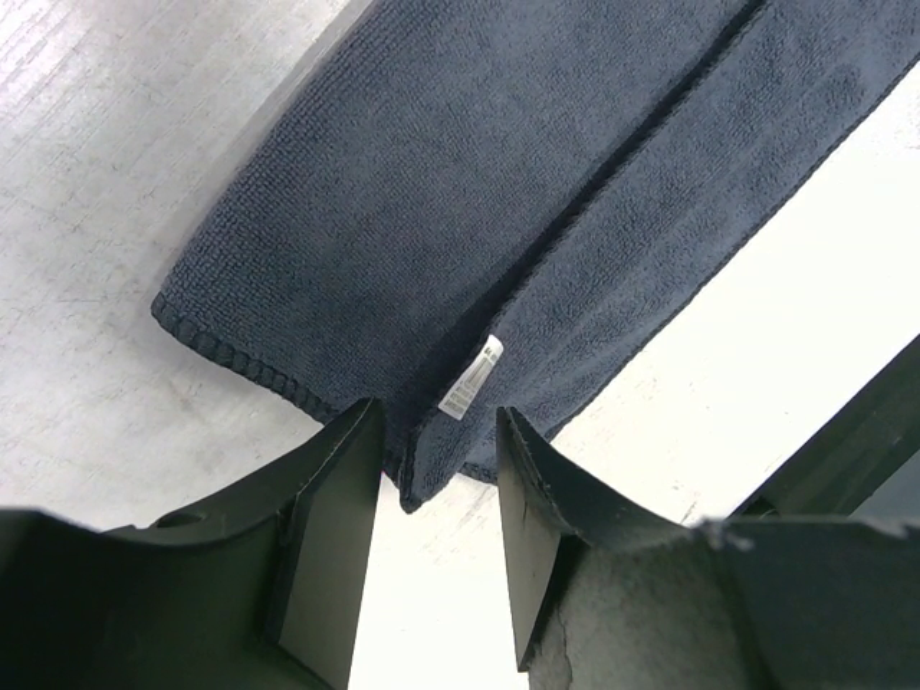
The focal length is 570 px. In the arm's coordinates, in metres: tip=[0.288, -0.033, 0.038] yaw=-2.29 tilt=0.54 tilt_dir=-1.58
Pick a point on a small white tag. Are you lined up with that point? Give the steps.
Small white tag: pixel (462, 394)
Spot straight below the gripper: (406, 369)
Offset right in the image ~ 0.016 m
Offset up in the image ~ -0.009 m
Image right, in the arm's axes = (cos(yaw), sin(yaw)) = (cos(-2.29), sin(-2.29)) = (-0.659, -0.752)
Image up, in the arm's axes = (-sin(yaw), cos(yaw)) = (0.752, -0.659)
Move = offset right * image right + offset up * image up = 0.016 * (-0.659, -0.752) + (-0.009) * (0.752, -0.659) = (-0.017, -0.006) m
Target = tip + move = (0.288, -0.033) + (-0.017, -0.006) = (0.271, -0.039) m
Length of the move = sqrt((-0.017)**2 + (-0.006)**2) = 0.018 m
Lined up (within 0.02 m)? 0.018 < 0.02, so yes
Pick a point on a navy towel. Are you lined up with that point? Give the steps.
Navy towel: pixel (528, 173)
Spot straight below the gripper: (406, 369)
Offset right in the image ~ 0.038 m
Offset up in the image ~ 0.053 m
Image right, in the arm's axes = (cos(yaw), sin(yaw)) = (cos(-2.29), sin(-2.29)) = (-0.659, -0.752)
Image up, in the arm's axes = (-sin(yaw), cos(yaw)) = (0.752, -0.659)
Move = offset right * image right + offset up * image up = 0.038 * (-0.659, -0.752) + 0.053 * (0.752, -0.659) = (0.015, -0.064) m
Target = tip + move = (0.288, -0.033) + (0.015, -0.064) = (0.303, -0.097) m
Length of the move = sqrt(0.015**2 + (-0.064)**2) = 0.066 m
Lined up (within 0.02 m)? 0.066 >= 0.02, so no
